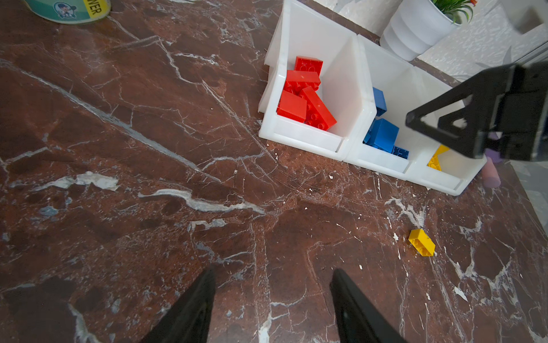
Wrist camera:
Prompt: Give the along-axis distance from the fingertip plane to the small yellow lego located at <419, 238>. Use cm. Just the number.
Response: 14.4

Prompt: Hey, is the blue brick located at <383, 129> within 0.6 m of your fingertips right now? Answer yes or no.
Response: yes

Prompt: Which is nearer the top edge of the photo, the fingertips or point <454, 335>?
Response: the fingertips

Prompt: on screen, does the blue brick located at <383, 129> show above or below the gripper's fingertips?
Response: above

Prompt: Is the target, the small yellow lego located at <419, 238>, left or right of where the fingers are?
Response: right

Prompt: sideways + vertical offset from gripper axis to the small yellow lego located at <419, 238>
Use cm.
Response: right 21.6; down 12.0

